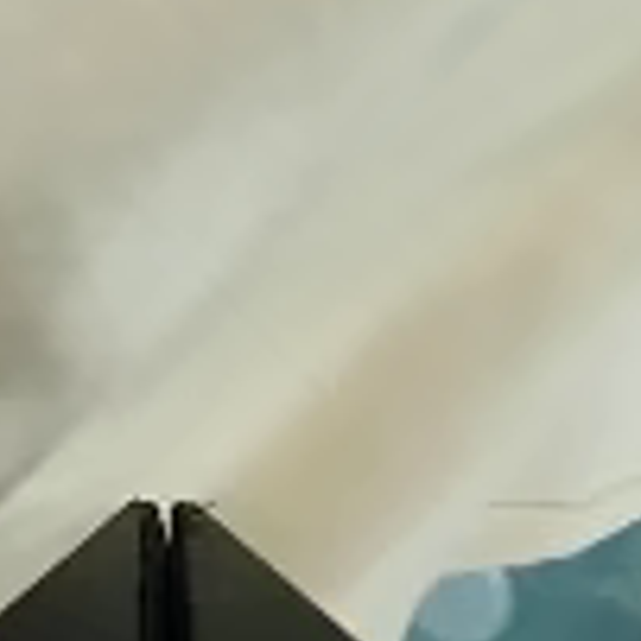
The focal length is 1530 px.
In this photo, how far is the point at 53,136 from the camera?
0.154 meters

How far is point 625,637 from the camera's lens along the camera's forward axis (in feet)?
1.451

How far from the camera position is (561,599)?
38.0cm

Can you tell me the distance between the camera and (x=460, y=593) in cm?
32.6

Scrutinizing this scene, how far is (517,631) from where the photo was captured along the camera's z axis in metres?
0.369

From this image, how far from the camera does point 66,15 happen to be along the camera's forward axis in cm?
14.7

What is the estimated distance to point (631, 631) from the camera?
0.446 meters

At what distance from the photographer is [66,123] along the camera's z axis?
15.4 centimetres
